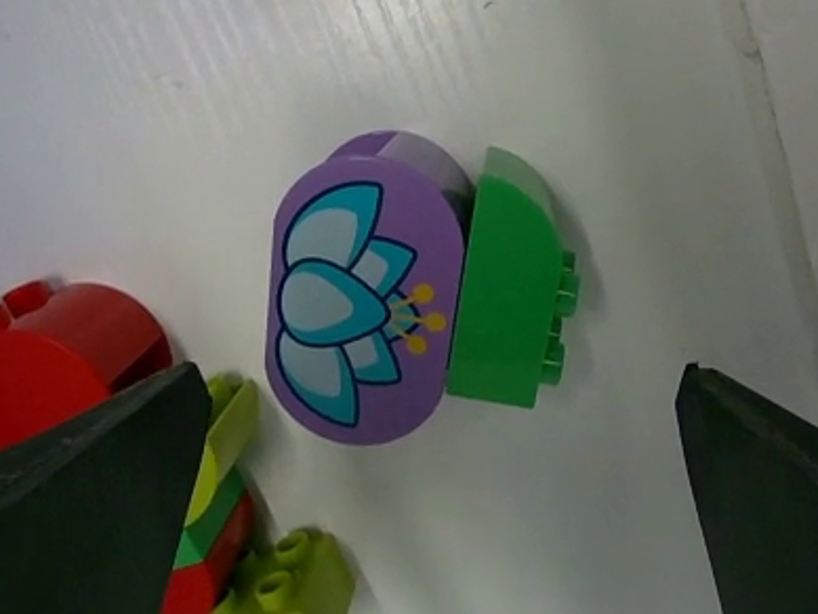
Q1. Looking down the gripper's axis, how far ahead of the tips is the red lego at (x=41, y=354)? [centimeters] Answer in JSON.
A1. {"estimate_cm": 2.1}

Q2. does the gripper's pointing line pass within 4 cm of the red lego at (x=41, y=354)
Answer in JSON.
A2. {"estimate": false}

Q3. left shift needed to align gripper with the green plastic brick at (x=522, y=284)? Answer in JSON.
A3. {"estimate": false}

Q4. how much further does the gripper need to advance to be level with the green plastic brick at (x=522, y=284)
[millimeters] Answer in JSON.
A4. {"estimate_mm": 24}

